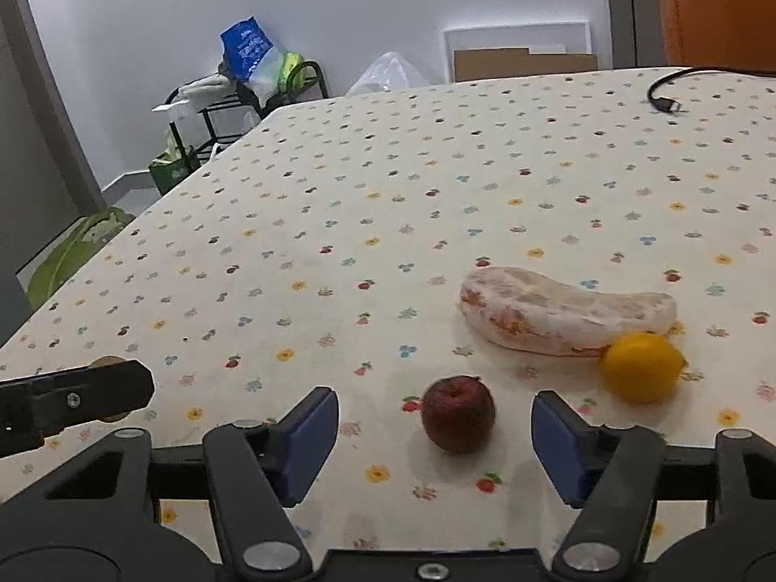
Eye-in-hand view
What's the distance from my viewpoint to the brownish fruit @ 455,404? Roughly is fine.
The brownish fruit @ 455,404 appears at a camera distance of 17cm.
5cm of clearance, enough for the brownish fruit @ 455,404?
yes
